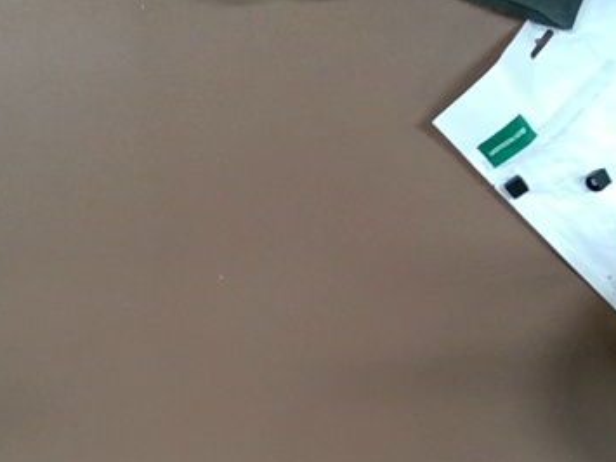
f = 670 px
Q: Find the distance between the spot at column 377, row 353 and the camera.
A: 57.5 centimetres
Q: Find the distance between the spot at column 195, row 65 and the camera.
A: 52.5 centimetres
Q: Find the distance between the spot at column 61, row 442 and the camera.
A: 57.0 centimetres
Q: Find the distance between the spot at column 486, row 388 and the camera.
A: 58.8 centimetres
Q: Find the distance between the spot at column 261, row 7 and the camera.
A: 52.2 centimetres
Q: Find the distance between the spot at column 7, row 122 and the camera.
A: 52.2 centimetres
